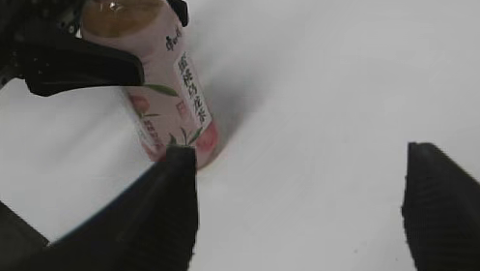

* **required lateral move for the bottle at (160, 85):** left
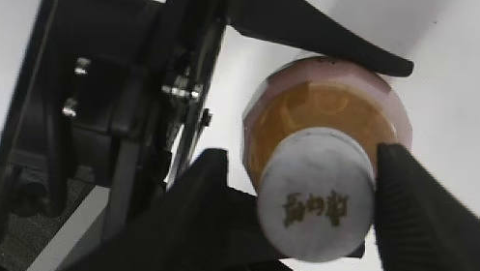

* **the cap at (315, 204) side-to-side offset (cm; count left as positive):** -0.3
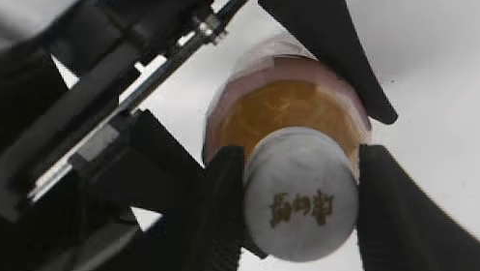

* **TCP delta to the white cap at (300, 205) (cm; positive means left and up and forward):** [+0.1, -0.1, -0.8]
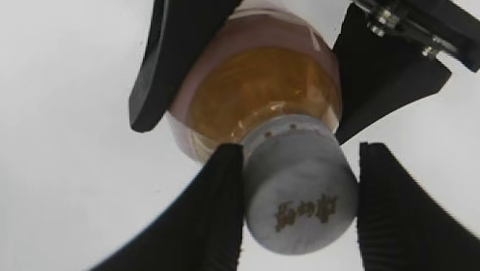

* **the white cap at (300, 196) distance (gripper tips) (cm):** 0.7
